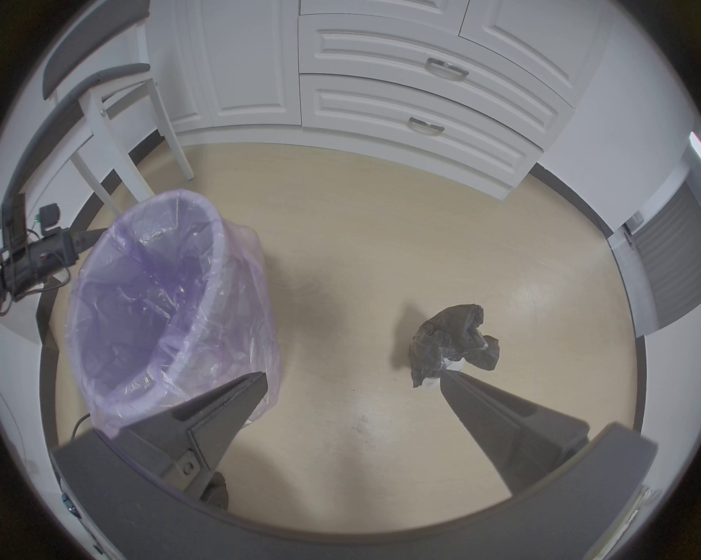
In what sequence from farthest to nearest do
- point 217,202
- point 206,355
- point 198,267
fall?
point 217,202 > point 198,267 > point 206,355

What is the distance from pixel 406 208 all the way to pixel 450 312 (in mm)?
371

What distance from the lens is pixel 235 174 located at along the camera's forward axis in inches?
20.52

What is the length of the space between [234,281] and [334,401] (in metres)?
0.273

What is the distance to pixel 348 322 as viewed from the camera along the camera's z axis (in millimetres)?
357

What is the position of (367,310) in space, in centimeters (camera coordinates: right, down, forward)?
(3.5, 5.9, 37.0)

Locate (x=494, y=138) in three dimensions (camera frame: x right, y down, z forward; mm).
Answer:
(443, -434, 402)

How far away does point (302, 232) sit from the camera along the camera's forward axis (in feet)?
1.432

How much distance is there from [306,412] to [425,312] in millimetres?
299

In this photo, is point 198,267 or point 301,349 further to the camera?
point 301,349

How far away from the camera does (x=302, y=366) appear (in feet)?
1.034

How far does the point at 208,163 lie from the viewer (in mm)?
550

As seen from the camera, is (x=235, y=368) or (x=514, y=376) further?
(x=514, y=376)

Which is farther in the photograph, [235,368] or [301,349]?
[301,349]

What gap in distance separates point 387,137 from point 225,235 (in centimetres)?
61.8

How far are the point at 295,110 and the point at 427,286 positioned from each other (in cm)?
67.5

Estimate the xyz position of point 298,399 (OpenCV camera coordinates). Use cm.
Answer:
(-9.0, 20.6, 29.0)

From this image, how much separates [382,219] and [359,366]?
35.5 centimetres

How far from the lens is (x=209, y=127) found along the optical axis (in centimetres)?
53.8

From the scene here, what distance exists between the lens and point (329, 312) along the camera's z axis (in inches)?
14.28

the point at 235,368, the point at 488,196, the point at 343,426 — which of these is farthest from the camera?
the point at 488,196

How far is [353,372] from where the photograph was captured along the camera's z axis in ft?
1.046

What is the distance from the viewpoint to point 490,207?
566 mm
